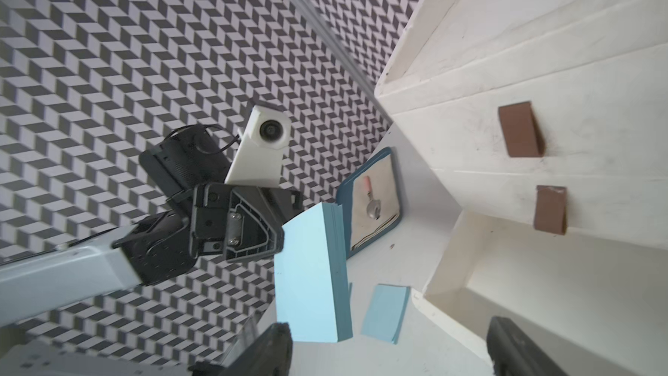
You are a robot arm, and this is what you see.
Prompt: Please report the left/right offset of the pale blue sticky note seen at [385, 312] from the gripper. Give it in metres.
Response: 0.019m right

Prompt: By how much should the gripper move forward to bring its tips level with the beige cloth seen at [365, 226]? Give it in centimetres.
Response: 38.6cm

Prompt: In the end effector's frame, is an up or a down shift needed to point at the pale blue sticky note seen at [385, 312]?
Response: down

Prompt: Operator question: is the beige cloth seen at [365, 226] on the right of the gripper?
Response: no

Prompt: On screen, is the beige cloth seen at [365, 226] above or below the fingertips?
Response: above

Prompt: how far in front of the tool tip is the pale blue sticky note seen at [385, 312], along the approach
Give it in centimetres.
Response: 20.5cm

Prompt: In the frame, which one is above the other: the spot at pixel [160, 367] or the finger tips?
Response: the finger tips

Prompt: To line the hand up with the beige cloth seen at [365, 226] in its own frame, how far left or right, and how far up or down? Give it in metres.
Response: 0.017m left / 0.228m down

